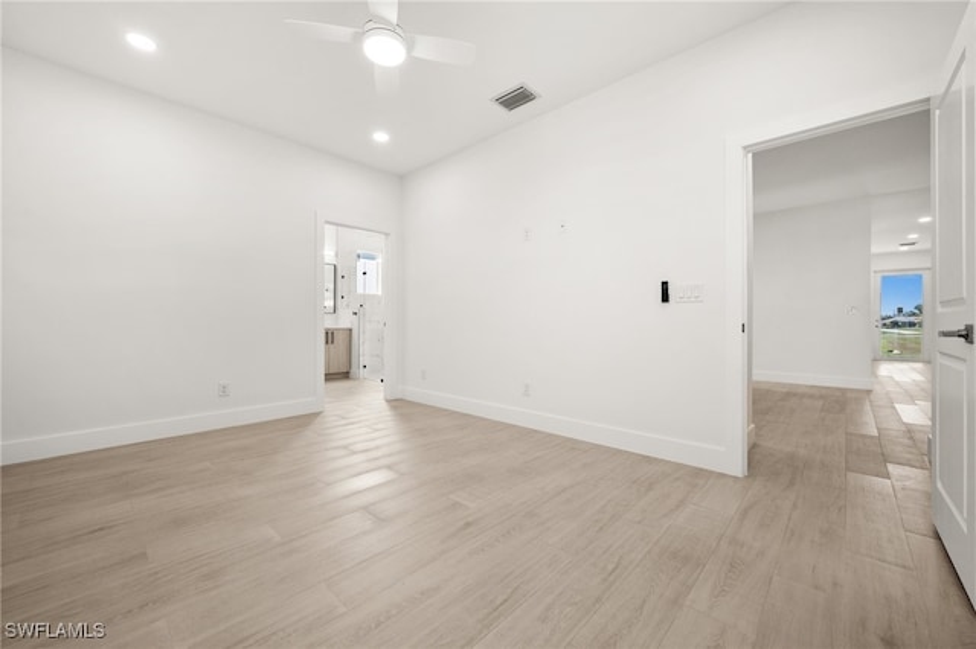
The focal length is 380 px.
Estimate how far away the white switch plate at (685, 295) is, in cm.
268.8
